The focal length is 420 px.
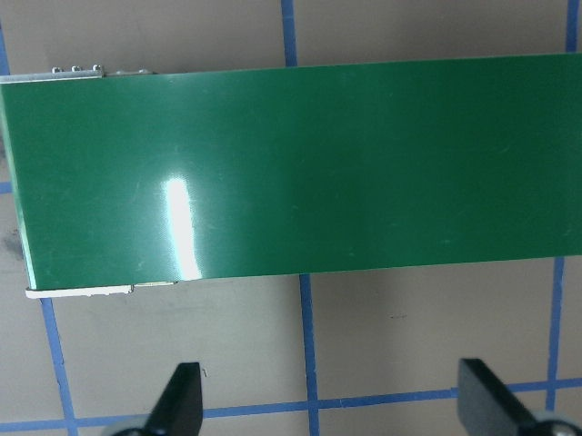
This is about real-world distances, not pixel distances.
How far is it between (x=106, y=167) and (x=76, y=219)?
46 mm

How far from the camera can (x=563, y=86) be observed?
306 millimetres

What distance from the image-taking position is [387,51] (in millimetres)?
358

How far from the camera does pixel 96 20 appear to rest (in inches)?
13.66

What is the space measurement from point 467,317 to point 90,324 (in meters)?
0.360

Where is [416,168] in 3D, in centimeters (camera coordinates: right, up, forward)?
(9.0, 3.5, 31.3)

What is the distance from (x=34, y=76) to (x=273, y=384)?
0.331 m

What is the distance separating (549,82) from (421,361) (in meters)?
0.271

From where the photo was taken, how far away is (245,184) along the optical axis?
1.021 feet

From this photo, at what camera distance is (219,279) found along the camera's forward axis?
1.287 feet

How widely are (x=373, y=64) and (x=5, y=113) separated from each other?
261 mm

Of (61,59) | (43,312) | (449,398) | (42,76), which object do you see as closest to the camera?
(42,76)

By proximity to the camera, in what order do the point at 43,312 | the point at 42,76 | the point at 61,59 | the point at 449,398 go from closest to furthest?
the point at 42,76 → the point at 61,59 → the point at 43,312 → the point at 449,398

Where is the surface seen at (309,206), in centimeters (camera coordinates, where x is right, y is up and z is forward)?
(1.0, 0.7, 31.5)

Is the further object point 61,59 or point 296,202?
point 61,59

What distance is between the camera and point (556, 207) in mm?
322

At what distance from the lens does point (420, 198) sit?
316 mm

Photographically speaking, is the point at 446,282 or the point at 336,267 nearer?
the point at 336,267

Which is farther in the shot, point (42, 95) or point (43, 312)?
point (43, 312)

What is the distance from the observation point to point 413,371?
16.32 inches

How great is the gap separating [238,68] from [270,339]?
0.820 ft

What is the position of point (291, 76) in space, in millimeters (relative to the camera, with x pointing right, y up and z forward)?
(-3, 98, 297)

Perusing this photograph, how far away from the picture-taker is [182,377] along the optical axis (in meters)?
0.132
